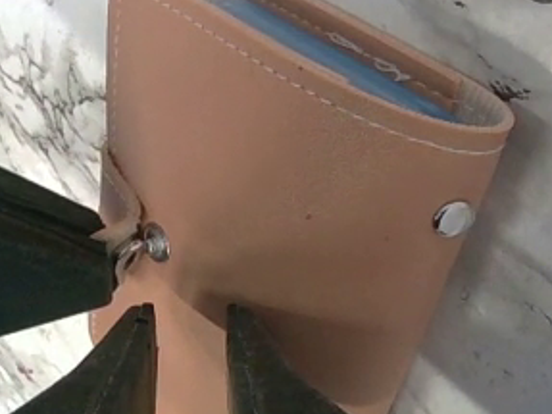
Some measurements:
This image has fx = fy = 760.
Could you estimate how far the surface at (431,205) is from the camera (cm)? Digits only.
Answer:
11.7
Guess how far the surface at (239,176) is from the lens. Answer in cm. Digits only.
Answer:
13.3
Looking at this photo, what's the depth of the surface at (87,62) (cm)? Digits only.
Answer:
20.5
